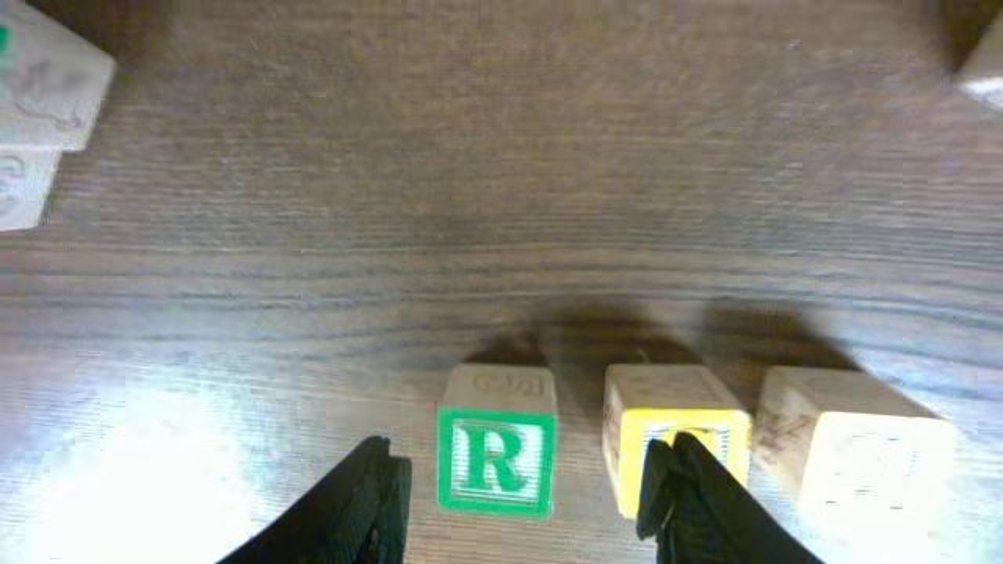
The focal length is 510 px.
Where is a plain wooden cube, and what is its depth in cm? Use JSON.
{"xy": [854, 447], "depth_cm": 12.3}
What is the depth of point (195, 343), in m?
0.161
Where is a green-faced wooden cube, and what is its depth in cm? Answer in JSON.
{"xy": [499, 401], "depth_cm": 13.1}
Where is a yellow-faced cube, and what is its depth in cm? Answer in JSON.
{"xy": [666, 398], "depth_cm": 13.0}
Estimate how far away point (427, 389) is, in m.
0.160
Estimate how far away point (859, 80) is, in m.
0.133
